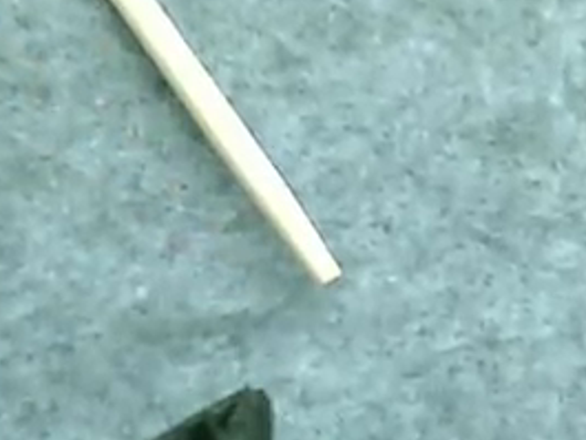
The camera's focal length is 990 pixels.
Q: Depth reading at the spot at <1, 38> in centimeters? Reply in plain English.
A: Somewhere near 16 cm.
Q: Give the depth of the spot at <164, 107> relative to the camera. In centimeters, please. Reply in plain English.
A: About 16 cm from the camera.
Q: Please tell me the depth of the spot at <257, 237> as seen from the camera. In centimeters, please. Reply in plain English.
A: The depth is 15 cm.
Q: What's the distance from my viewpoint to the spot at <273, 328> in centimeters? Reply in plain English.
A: The camera is 15 cm from the spot at <273, 328>.
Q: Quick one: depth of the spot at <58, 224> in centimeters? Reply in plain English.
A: Its depth is about 15 cm.
